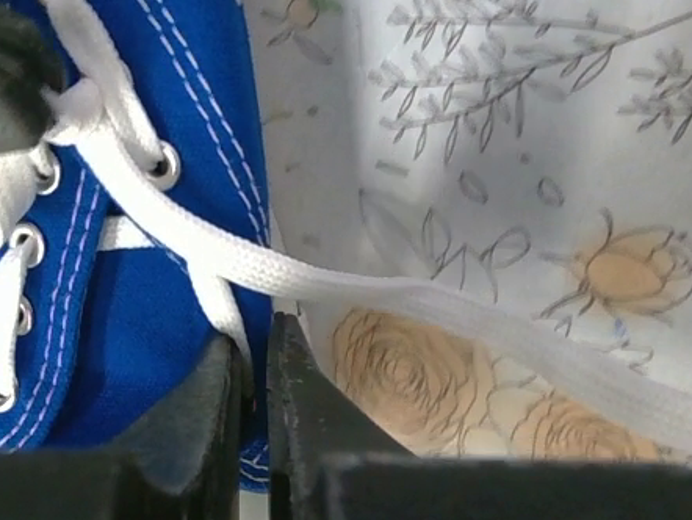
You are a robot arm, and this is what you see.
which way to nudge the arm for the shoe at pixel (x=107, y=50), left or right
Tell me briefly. My answer: left.
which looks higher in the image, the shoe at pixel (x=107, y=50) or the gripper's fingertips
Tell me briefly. In the image, the shoe at pixel (x=107, y=50) appears higher than the gripper's fingertips.
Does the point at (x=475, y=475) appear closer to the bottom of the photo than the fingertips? Yes.
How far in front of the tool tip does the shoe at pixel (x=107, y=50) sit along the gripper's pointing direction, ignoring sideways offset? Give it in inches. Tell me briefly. That'd be 0.7 inches.
